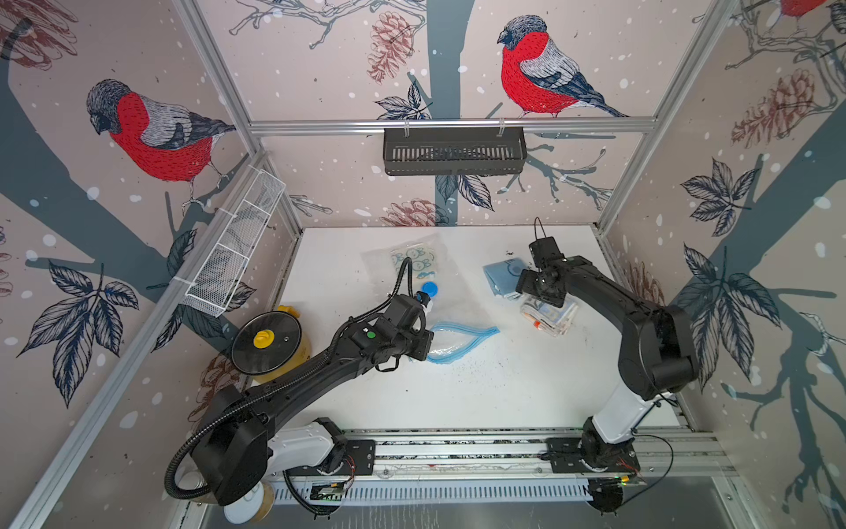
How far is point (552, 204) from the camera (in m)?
1.206
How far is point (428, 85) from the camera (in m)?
0.889
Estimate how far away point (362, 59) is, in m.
0.836
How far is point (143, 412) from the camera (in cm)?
62.5
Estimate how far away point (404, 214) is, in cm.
123.3
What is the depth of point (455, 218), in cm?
126.0
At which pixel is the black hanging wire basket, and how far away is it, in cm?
(407, 151), 95.4 cm
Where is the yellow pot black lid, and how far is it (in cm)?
(266, 340), 79.0 cm
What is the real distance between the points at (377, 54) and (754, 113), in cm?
83.9
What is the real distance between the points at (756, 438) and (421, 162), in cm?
106.7
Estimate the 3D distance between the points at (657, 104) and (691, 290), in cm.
52.4
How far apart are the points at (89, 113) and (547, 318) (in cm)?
109.8
